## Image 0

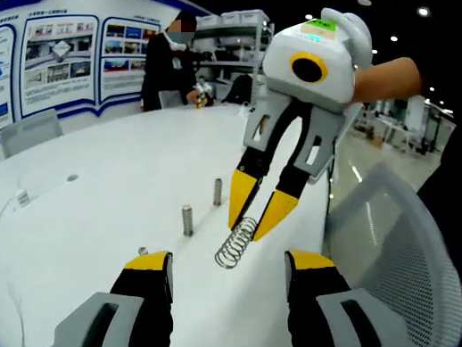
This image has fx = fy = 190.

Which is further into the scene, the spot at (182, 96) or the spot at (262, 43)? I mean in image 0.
Of the spot at (182, 96) and the spot at (262, 43), the more remote from the camera is the spot at (262, 43).
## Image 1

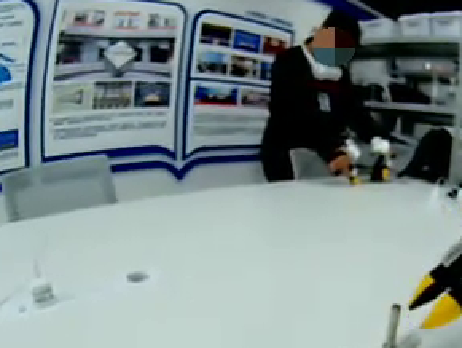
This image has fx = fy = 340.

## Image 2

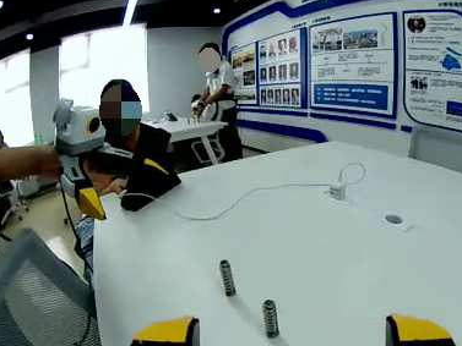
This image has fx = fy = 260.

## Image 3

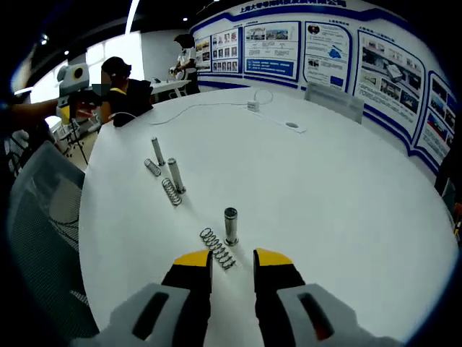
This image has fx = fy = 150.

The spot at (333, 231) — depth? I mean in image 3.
The camera sees the spot at (333, 231) at a depth of 0.6 feet.
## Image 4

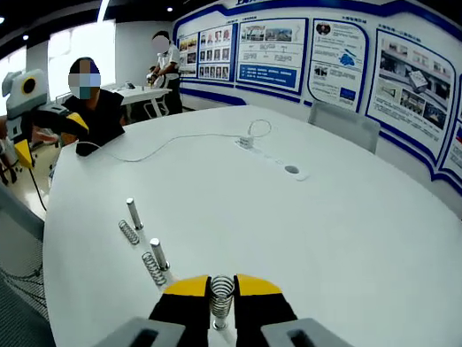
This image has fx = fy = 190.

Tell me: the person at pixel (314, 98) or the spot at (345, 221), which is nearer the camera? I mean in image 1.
Of the two, the person at pixel (314, 98) and the spot at (345, 221), the one nearest the camera is the spot at (345, 221).
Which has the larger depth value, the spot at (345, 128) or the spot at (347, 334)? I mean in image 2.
Seen from the camera, of the spot at (345, 128) and the spot at (347, 334) the further one is the spot at (345, 128).
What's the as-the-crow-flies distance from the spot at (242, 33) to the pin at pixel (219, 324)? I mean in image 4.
The straight-line distance between the spot at (242, 33) and the pin at pixel (219, 324) is 10.6 feet.
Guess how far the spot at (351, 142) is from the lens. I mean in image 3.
From where the picture was taken, the spot at (351, 142) is about 1.3 feet away.
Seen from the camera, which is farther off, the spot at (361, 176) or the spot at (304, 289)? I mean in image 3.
Between the spot at (361, 176) and the spot at (304, 289), the one lying at greater depth is the spot at (361, 176).
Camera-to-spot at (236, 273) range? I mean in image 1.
Seen from the camera, the spot at (236, 273) lies at a depth of 1.8 feet.
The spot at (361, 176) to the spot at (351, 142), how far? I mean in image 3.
The actual distance between the spot at (361, 176) and the spot at (351, 142) is close to 0.7 feet.
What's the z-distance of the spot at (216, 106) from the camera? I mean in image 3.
The z-distance from the camera to the spot at (216, 106) is 1.9 feet.
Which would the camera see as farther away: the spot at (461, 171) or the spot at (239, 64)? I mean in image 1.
Between the spot at (461, 171) and the spot at (239, 64), the one lying at greater depth is the spot at (239, 64).
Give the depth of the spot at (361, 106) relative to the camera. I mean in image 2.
From the lens, the spot at (361, 106) is about 7.6 feet away.
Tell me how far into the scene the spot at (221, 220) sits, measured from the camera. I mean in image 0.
The camera is separated from the spot at (221, 220) by 1.1 feet.
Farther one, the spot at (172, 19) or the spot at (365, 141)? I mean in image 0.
Between the spot at (172, 19) and the spot at (365, 141), the more distant from the lens is the spot at (365, 141).
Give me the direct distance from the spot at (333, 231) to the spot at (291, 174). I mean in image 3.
distance from the spot at (333, 231) to the spot at (291, 174) is roughly 0.4 feet
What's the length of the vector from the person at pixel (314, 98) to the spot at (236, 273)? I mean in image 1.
Going straight from the person at pixel (314, 98) to the spot at (236, 273) covers 3.7 feet.
